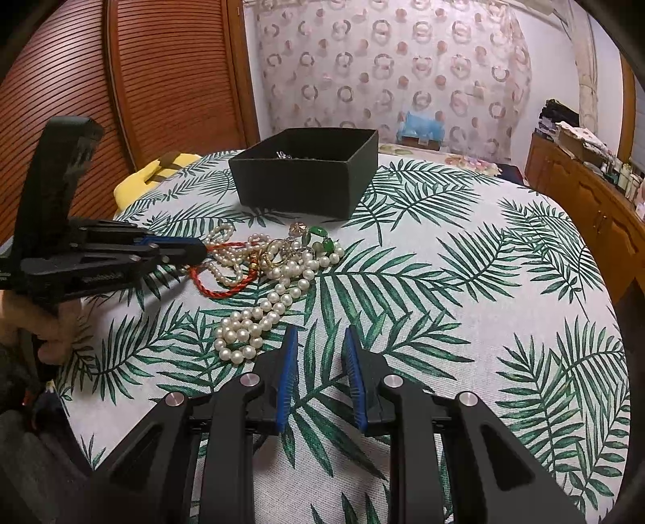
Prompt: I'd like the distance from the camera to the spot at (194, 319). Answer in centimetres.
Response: 15.8 cm

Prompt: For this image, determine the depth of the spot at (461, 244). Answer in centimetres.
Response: 18.9 cm

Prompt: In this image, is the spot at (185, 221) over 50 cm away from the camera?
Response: No

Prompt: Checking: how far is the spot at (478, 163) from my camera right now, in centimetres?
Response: 106.9 cm

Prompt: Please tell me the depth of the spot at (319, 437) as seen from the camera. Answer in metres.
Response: 0.101 m

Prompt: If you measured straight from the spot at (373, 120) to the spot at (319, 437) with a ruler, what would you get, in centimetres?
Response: 219.5 cm

